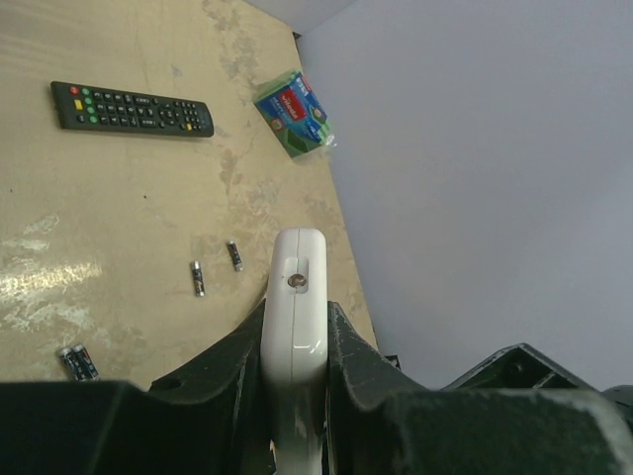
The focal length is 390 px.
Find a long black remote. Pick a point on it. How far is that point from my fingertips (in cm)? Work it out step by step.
Where the fingertips would meet: pixel (301, 304), depth ≈ 14.8 cm
Long black remote: pixel (86, 108), depth ≈ 38.7 cm
Ahead = object depth - fingertip depth = 38.7 - 14.8 = 23.9 cm
Right of the fingertips ≈ -23.2 cm
Down from the fingertips ≈ -15.8 cm
Distance = √(ahead² + right² + down²) = √(23.9² + (-23.2)² + (-15.8)²) = 36.9 cm
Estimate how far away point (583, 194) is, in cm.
61.6
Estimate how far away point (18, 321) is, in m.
0.316
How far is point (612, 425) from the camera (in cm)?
3.1
